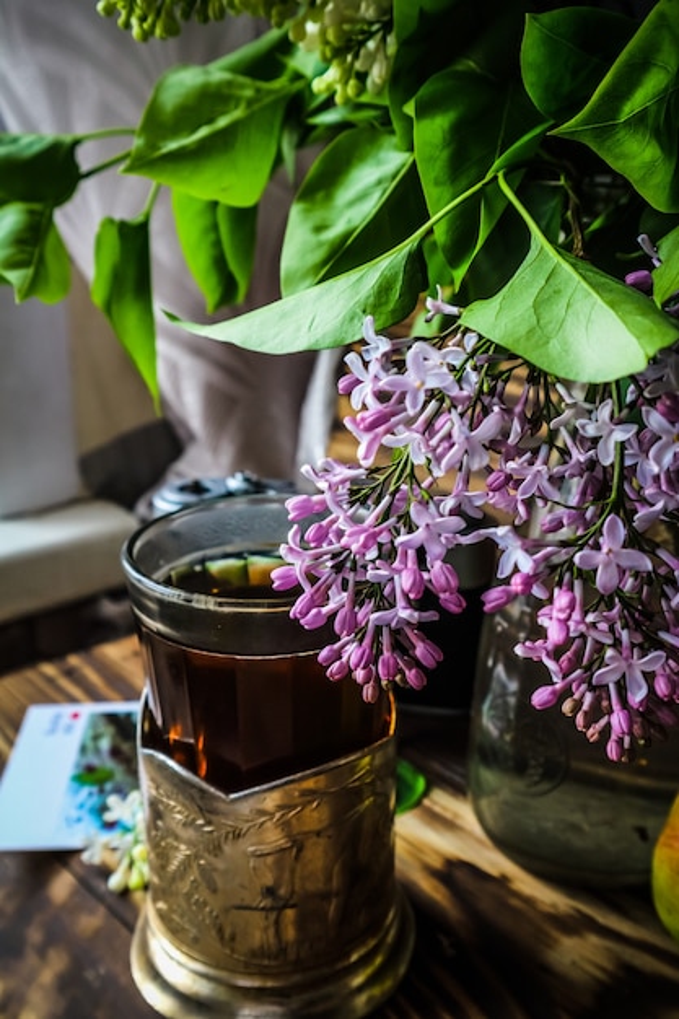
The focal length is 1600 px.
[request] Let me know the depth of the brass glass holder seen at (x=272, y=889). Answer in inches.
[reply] 17.5 in.
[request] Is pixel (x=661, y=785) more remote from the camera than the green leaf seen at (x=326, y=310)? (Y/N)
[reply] Y
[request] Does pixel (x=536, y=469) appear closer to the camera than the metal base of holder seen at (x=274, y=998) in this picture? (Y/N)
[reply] Y
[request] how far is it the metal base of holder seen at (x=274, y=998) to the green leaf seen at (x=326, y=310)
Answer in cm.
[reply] It comes to 20.0 cm.
